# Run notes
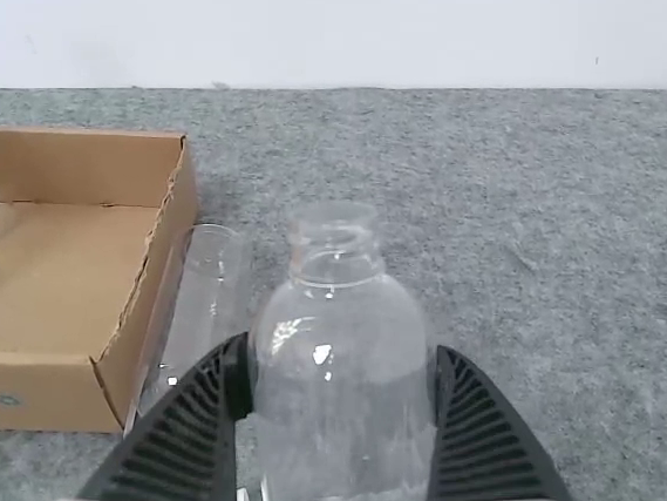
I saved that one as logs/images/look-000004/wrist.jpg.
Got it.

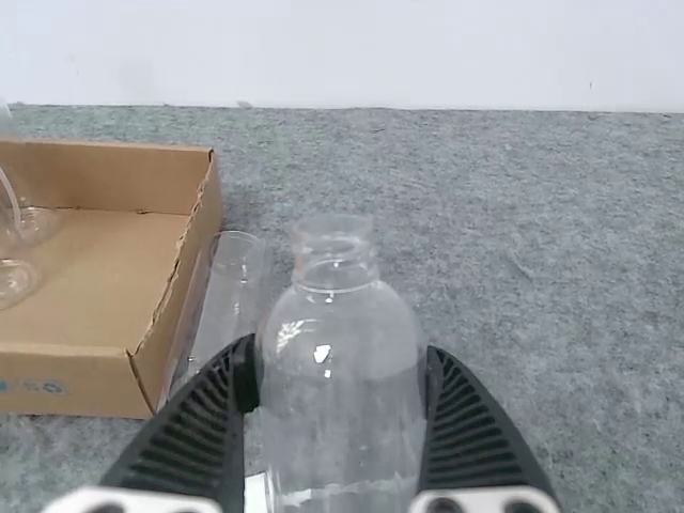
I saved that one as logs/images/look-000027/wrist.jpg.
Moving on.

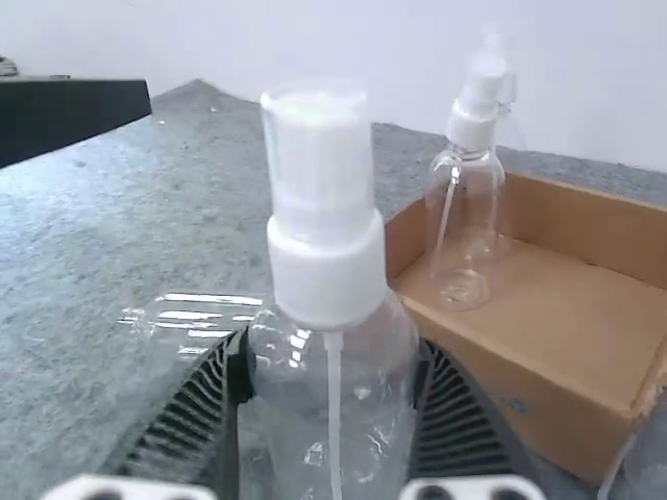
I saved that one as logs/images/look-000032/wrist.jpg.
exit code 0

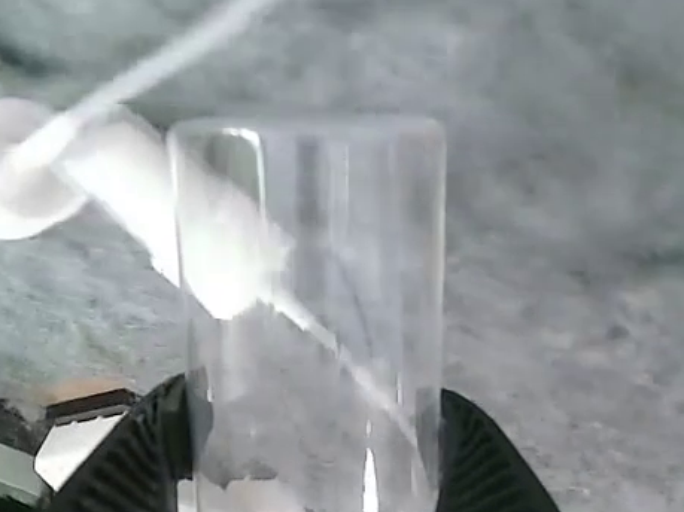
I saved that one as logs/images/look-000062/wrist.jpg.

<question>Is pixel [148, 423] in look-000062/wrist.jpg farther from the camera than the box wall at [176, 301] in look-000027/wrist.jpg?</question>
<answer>no</answer>
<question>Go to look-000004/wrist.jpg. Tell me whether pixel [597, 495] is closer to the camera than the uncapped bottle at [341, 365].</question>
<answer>no</answer>
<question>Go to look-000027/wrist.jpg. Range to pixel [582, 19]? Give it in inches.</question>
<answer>roughly 17.3 inches</answer>
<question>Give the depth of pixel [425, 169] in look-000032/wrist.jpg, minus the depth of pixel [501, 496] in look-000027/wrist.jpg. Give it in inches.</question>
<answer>15.1 inches</answer>
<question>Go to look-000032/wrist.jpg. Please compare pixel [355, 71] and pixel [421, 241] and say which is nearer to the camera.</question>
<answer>pixel [421, 241]</answer>
